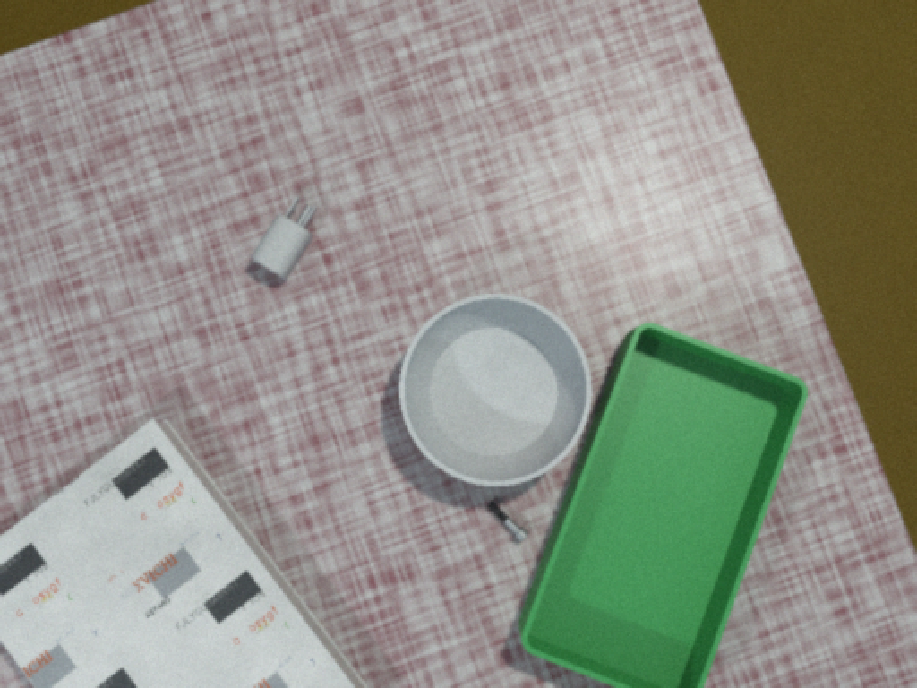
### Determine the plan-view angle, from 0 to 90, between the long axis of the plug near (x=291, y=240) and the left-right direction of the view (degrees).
59

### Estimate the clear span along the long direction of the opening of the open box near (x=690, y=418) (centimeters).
20

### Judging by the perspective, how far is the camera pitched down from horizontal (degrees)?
85

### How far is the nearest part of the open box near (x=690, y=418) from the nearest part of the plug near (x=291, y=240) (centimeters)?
21

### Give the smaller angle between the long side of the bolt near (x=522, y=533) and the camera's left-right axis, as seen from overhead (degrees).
44

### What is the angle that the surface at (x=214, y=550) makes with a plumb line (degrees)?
90

